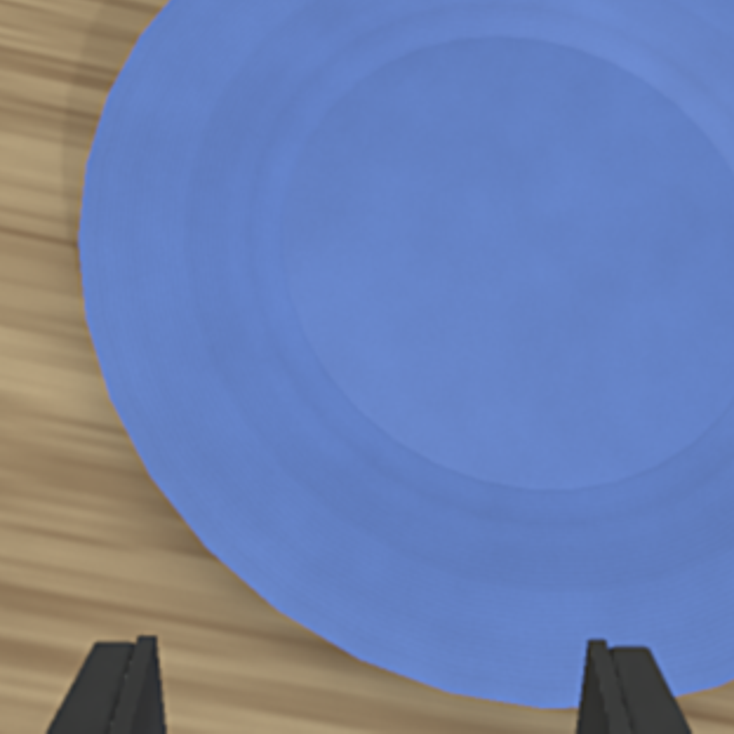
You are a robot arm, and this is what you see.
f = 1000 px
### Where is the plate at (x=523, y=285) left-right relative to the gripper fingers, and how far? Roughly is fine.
Measured left/right from the fingertips, the plate at (x=523, y=285) sits 0.04 metres to the right.

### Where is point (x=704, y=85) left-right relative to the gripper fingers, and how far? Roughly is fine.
Measured left/right from the fingertips, point (x=704, y=85) sits 0.10 metres to the right.

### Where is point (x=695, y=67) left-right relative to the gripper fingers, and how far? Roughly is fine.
Measured left/right from the fingertips, point (x=695, y=67) sits 0.09 metres to the right.

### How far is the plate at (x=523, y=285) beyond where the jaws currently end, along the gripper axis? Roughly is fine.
Depth-wise, along the approach, the plate at (x=523, y=285) lies in front of the fingers by 0.16 metres.

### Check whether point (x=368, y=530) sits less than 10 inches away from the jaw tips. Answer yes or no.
Yes.

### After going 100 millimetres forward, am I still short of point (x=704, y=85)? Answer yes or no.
Yes.

